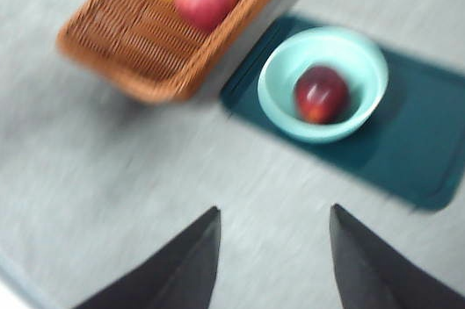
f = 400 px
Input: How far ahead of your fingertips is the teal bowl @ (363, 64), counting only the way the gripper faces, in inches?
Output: 11.6 inches.
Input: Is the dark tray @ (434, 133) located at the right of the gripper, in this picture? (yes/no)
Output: Yes.
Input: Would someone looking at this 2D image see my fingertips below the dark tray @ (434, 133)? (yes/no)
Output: Yes.
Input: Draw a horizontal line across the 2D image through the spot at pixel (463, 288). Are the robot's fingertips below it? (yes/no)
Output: No.
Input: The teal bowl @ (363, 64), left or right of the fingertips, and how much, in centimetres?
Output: Right by 9.2 centimetres.
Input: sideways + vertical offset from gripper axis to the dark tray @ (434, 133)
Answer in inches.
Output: Right by 6.3 inches, down by 3.2 inches.
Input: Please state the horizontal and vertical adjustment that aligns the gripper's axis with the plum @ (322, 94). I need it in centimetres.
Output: Right by 4.6 centimetres, down by 3.8 centimetres.
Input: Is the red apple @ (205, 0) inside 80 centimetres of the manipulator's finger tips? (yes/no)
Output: Yes.
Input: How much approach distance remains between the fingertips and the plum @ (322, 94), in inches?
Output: 10.1 inches.
